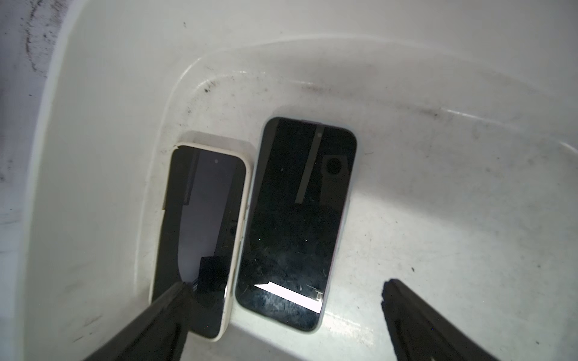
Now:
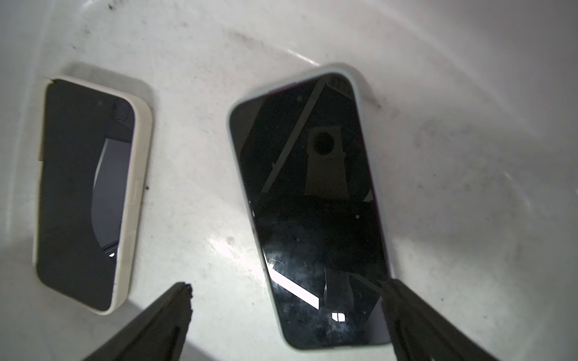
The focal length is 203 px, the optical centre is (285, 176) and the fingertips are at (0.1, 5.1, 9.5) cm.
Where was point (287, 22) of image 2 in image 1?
[351, 71]
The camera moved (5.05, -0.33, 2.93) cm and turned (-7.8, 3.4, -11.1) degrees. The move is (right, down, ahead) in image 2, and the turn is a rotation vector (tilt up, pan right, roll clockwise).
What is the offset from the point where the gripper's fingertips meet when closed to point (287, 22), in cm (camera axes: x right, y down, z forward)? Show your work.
Same point in image 1: (351, 71)
Lens distortion: small
Corrected for the turn = (351, 71) rotated by (7.8, -3.4, 11.1) degrees = (365, 51)
Parallax in x = 365 - 287 = 78 px
Pixels from centre = 365 - 285 = 80 px
Depth = (focal length * move right - pixels from centre * move ahead) / parallax = (203 * 5.05 - 80 * 2.93) / 78 = (1025.15 - 234.4) / 78 = 790.75 / 78 = 10.1 cm
Right of the camera ≈ 0.1 cm
Down from the camera ≈ -7.1 cm
Offset = (right, down, depth) - fingertips = (0.1, -7.1, 10.1) - (0.1, 5.1, 9.5) = (0.0, -12.2, 0.6) cm
Between the fingers? no
